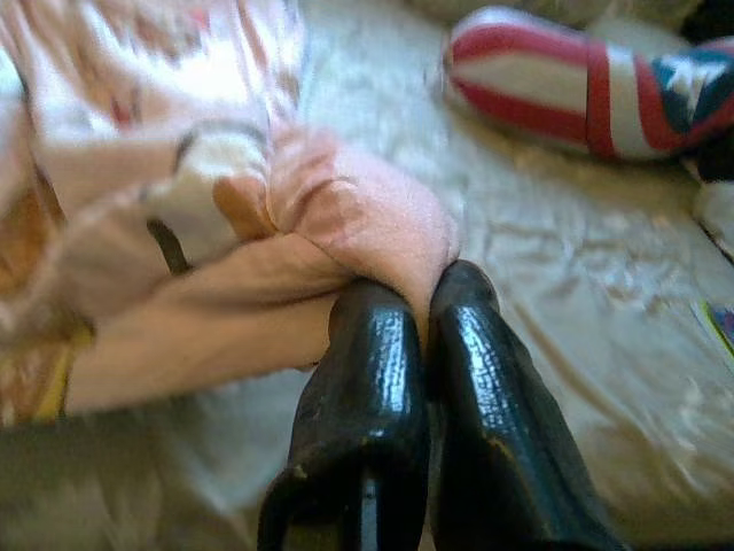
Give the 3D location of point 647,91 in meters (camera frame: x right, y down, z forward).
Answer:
(0.568, -0.353, 0.908)

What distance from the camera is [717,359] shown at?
668mm

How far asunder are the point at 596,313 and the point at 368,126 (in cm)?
48.9

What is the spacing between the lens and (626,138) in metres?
0.937

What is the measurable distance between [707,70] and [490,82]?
0.475 metres

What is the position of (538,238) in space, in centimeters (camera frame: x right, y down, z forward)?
(28.9, -5.1, 75.4)

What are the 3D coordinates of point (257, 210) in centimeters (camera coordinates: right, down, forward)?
(-2.7, -1.5, 11.9)

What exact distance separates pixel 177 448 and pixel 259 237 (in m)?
0.328

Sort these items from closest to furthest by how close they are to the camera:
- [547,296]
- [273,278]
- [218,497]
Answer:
[273,278], [218,497], [547,296]

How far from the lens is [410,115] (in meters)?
0.911

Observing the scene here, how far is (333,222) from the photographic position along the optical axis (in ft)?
0.310

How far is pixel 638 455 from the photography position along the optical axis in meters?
0.523

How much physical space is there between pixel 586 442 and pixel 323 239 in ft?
1.740

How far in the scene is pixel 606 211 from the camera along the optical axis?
0.899 meters

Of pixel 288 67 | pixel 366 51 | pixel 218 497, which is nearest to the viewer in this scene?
pixel 218 497

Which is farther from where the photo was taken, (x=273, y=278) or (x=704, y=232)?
(x=704, y=232)

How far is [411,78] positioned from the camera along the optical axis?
103.9 centimetres

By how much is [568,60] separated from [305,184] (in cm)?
96.4

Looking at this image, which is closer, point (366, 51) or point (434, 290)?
point (434, 290)

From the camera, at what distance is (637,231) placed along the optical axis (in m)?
0.884

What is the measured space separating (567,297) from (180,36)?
741 millimetres

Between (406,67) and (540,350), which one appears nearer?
(540,350)

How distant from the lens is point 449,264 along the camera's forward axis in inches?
3.41
